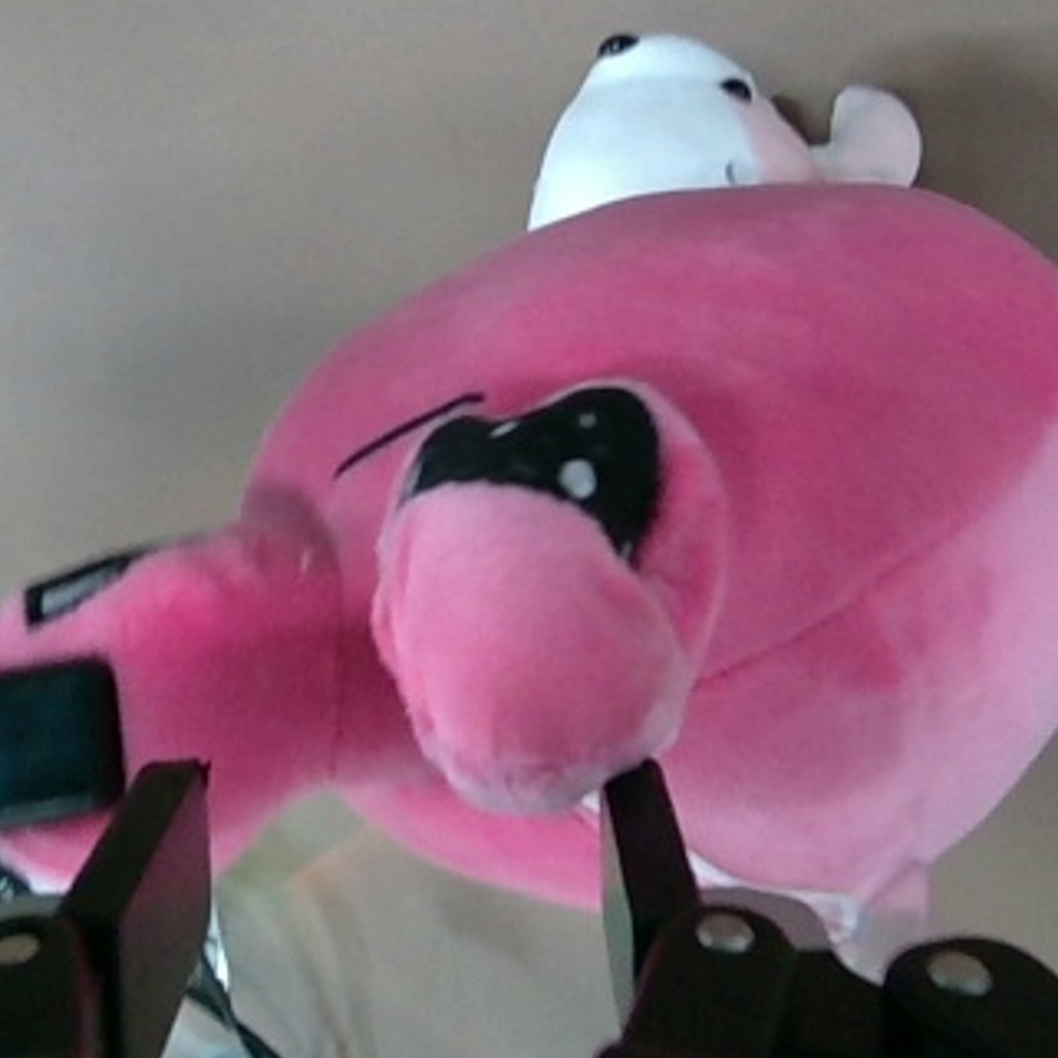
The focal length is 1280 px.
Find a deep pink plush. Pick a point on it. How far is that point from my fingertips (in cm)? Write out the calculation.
Where the fingertips would meet: at (398, 819), depth ≈ 16.4 cm
Deep pink plush: at (875, 581), depth ≈ 23.9 cm
Forward = object depth − fingertip depth = 23.9 − 16.4 = 7.5 cm
Right of the fingertips ≈ 8.4 cm
Down from the fingertips ≈ -1.7 cm
Total distance = √(forward² + right² + down²) = √(7.5² + 8.4² + (-1.7)²) = 11.4 cm
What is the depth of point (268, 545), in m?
0.261
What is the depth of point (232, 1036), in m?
1.036
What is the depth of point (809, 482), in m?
0.241
